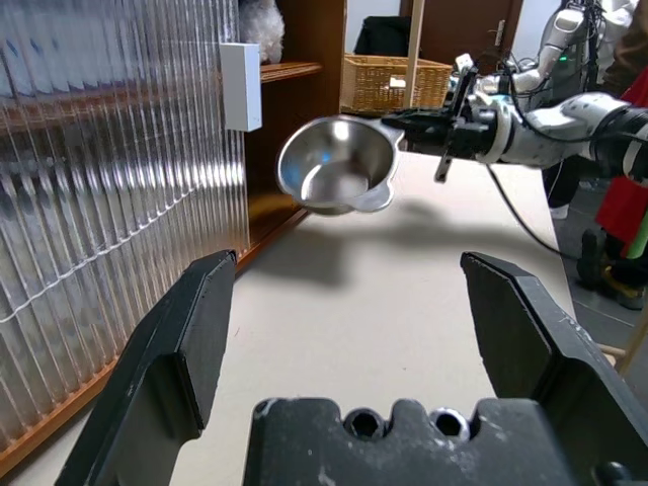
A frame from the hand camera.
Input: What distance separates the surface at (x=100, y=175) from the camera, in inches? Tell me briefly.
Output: 8.5 inches, roughly.
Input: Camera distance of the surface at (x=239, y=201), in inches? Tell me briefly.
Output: Maybe 13.6 inches.
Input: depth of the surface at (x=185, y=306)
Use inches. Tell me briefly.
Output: 3.0 inches.
